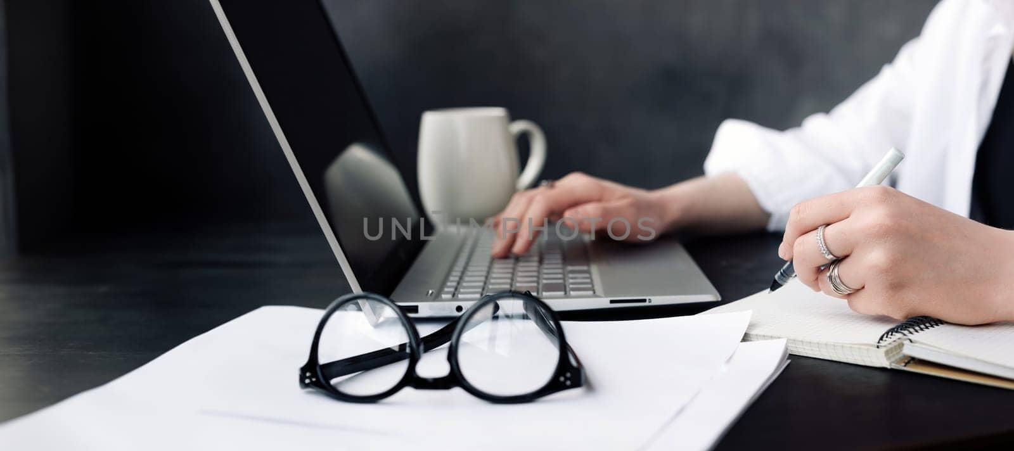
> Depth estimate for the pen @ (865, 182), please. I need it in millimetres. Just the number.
611
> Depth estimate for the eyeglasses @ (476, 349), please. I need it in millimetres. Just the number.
517
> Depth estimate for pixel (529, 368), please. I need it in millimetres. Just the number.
507
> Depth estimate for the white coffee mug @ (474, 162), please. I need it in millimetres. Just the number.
988
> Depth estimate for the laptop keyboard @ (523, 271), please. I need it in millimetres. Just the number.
738
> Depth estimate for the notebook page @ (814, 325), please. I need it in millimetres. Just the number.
574
